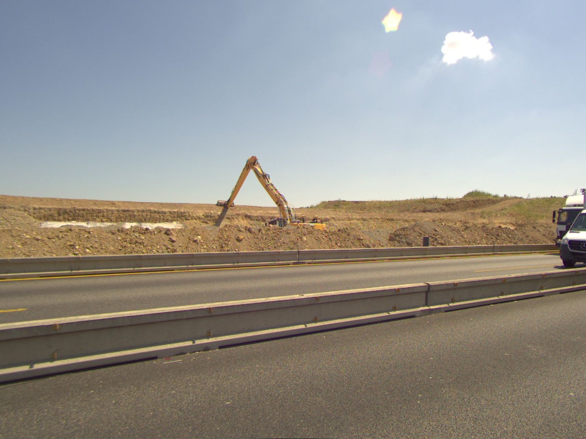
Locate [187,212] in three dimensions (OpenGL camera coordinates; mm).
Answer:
(-11449, 723, -39393)

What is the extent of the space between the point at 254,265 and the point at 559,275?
8.24 metres

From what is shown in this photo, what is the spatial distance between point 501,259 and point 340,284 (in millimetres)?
9711

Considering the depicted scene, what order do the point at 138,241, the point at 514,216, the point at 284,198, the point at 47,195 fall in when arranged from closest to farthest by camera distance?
the point at 138,241 → the point at 284,198 → the point at 47,195 → the point at 514,216

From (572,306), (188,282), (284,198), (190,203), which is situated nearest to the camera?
(572,306)

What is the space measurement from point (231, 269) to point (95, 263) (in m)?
3.70

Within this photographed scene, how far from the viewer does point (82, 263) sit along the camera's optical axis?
9784mm

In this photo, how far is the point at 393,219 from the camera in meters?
54.3

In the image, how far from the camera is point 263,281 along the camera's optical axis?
8.74 meters

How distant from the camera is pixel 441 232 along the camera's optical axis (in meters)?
25.6

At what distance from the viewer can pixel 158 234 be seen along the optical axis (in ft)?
55.2

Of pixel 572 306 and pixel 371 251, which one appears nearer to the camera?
pixel 572 306

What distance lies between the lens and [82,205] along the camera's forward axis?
1368 inches

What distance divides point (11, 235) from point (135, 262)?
23.9 ft

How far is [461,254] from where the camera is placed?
16.6 meters

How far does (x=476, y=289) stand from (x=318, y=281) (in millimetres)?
3554

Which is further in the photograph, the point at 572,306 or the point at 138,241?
the point at 138,241

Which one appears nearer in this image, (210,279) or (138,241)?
(210,279)

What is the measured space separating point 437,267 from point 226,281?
705 centimetres

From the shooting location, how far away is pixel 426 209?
61.0 m

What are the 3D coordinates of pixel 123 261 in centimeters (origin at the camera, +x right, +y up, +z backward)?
(-477, -114, -1025)

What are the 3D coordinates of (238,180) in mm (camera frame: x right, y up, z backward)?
(-5984, 4102, -39544)

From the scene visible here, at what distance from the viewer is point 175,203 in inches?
1569
